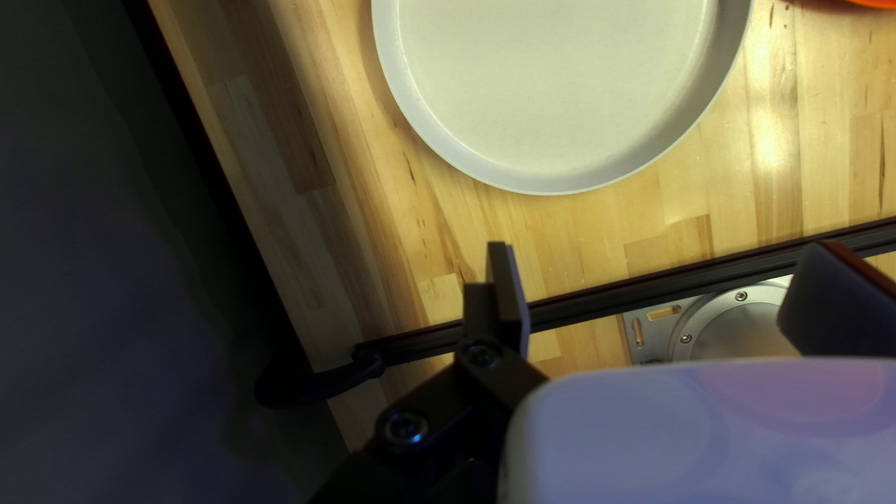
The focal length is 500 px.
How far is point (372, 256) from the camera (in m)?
0.417
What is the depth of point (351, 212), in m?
0.403
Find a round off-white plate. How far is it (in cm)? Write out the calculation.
Position in the image: (552, 90)
Edge pixels: (395, 97), (714, 97)
Span in the image = 714 - 395 = 319 px
Actual span: about 22.4 cm
Distance = focal length * actual span / span in the image = 500 * 22.4 / 319 = 35.1 cm
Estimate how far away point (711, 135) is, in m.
0.372
